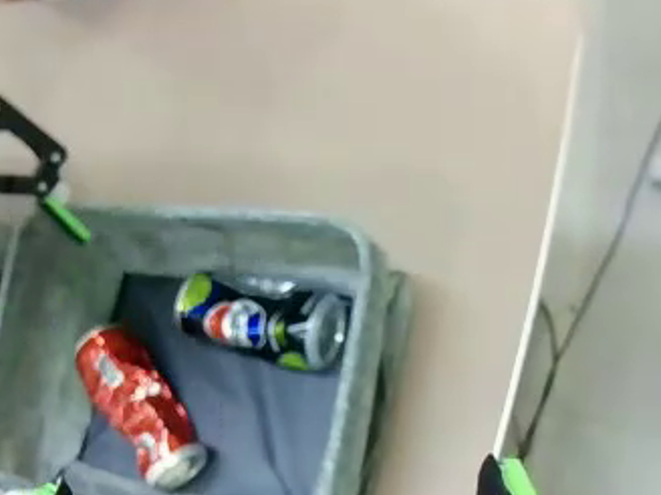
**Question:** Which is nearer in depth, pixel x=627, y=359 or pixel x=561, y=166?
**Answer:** pixel x=561, y=166

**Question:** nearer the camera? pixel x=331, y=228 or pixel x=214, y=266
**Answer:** pixel x=331, y=228

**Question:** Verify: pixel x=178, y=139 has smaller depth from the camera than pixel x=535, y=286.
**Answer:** no

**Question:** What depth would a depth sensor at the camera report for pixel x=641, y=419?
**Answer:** 1.085 m

